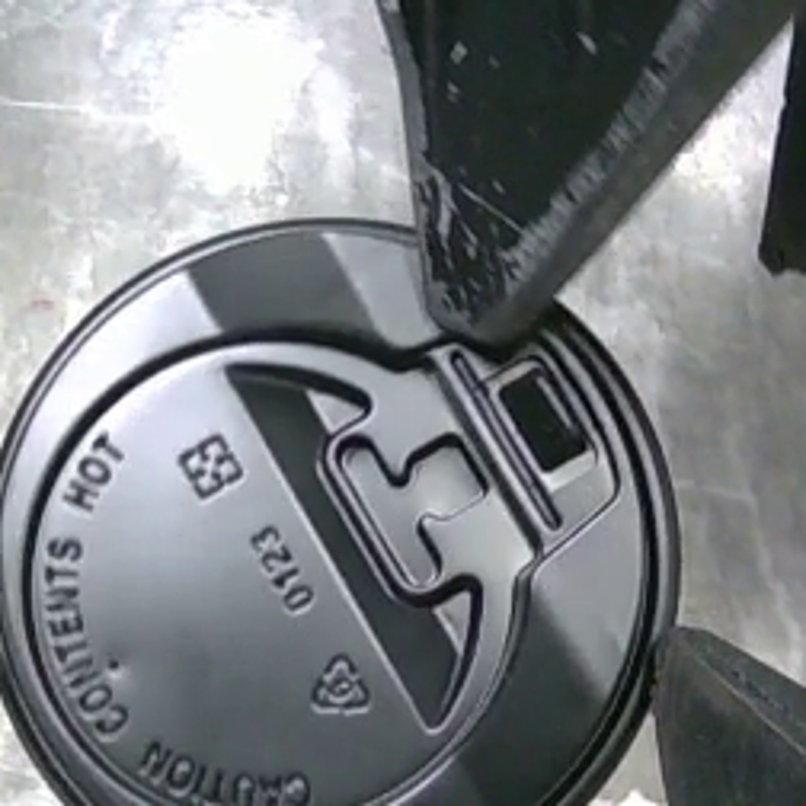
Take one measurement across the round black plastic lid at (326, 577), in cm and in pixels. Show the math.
Physical size ≈ 8.4 cm
Edge pixels: (16, 419), (631, 733)
Apparent size = √((631 - 16)² + (733 - 419)²) = 691 px
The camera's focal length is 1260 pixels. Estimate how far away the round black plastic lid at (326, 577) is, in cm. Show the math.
Distance from the camera = focal length × physical size / apparent size = 1260 × 8.4 / 691 = 15.3 cm
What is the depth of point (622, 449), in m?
0.151
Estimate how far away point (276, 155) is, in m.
0.287
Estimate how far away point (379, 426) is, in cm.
15.0
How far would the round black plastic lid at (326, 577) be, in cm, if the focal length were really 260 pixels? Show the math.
Distance from the camera = focal length × physical size / apparent size = 260 × 8.4 / 691 = 3.2 cm
